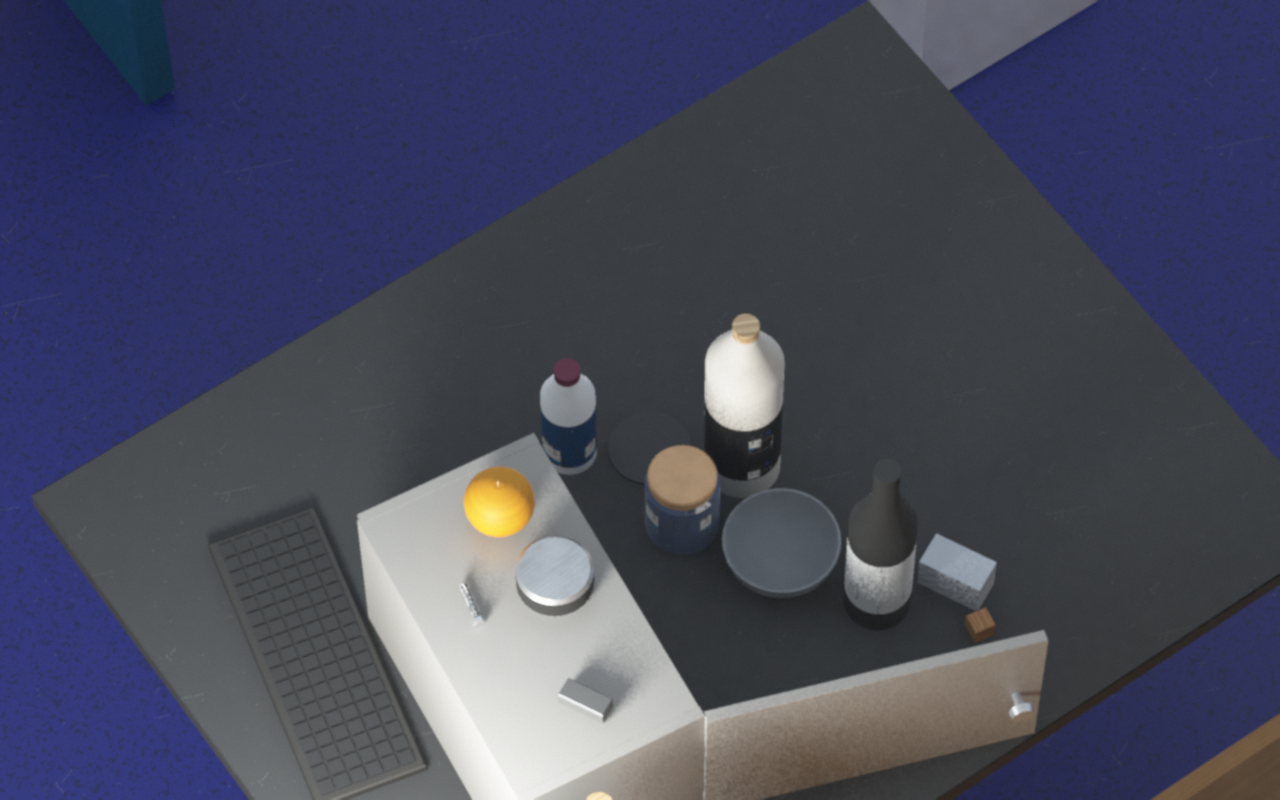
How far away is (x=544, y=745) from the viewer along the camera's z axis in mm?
5027

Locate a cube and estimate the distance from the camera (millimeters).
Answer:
(980, 625), 5326 millimeters

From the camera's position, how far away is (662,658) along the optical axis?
5.08 m

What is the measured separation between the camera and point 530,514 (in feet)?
16.81

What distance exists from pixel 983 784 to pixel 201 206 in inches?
54.63

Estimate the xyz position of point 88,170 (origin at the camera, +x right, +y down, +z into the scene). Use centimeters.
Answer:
(-77.4, -32.2, 662.8)

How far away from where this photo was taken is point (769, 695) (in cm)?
531.0

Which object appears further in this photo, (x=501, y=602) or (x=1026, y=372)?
(x=1026, y=372)

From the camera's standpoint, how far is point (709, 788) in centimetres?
518.3

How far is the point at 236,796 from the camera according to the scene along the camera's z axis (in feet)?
20.13

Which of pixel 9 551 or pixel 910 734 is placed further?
pixel 9 551

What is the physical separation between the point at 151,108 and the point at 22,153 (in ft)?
0.63

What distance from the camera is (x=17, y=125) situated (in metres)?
6.67

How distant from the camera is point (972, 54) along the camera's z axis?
21.804 ft

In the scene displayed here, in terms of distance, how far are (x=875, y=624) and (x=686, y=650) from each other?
216mm

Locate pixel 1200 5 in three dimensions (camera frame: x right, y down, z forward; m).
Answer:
(0.803, -0.565, 6.761)

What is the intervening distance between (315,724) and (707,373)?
0.59m

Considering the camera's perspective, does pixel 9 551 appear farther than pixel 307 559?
Yes
